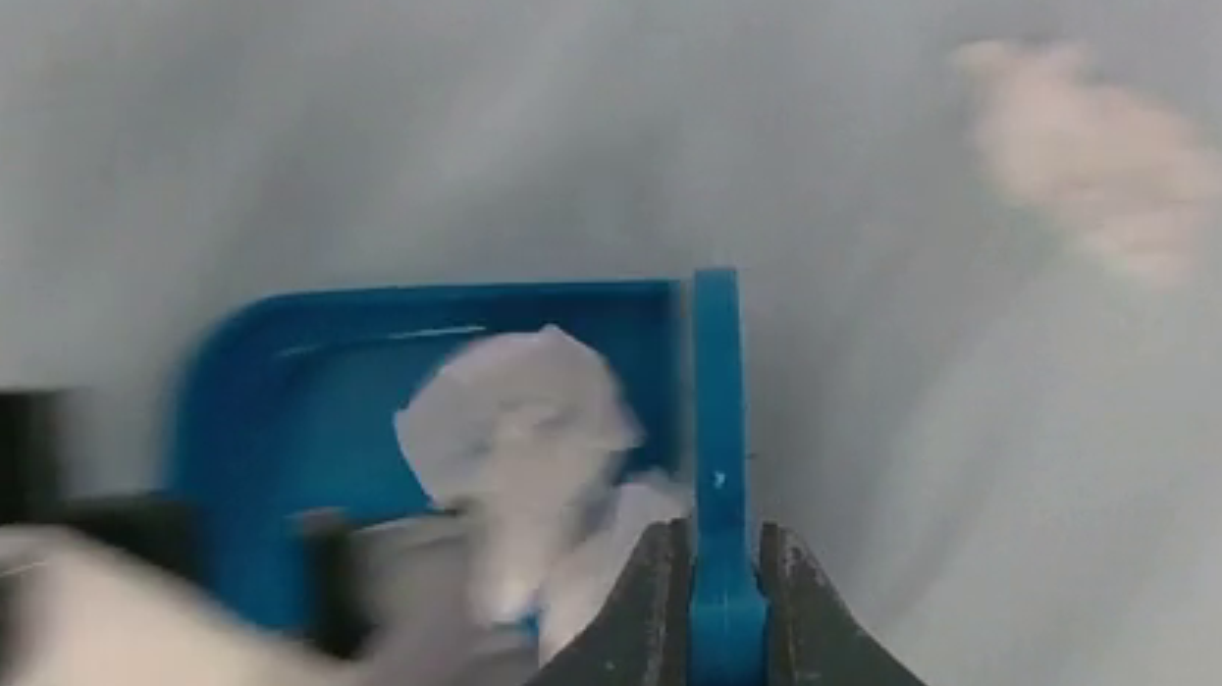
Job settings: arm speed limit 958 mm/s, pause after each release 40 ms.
is the lone scrap at <1096, 154> thinner than 6.2cm across
(Y/N) -> Y
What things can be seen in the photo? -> blue tray, pale crumpled scraps, blue strip, dark gripper jaws, grey cloth-like surface
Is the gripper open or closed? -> closed on a blue strip
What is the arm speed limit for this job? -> The arm speed limit is 958 mm/s.
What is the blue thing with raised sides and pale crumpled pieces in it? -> It looks like a blue plastic tray or bin.
